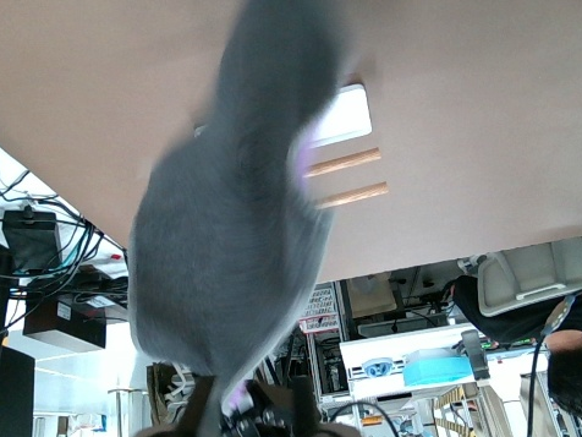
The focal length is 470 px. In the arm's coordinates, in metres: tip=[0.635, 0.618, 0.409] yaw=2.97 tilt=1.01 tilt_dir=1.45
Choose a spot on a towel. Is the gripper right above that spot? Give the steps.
Towel: at (242, 250)
Going straight down, the gripper lands at: (246, 277)
Offset right in the image: about 0.000 m
Offset up in the image: about 0.001 m
Image right, in the arm's axes = (cos(yaw), sin(yaw)) = (cos(2.97), sin(2.97)) = (-0.985, 0.171)
Image up, in the arm's axes = (-sin(yaw), cos(yaw)) = (-0.171, -0.985)
Move = offset right * image right + offset up * image up = 0.000 * (-0.985, 0.171) + 0.001 * (-0.171, -0.985) = (0.000, -0.001) m
Goal = tip + move = (0.635, 0.618) + (0.000, -0.001) = (0.635, 0.617) m
Length of the move = sqrt(0.000^2 + (-0.001)^2) = 0.001 m
Lined up (within 0.02 m)? 0.001 < 0.02, so yes
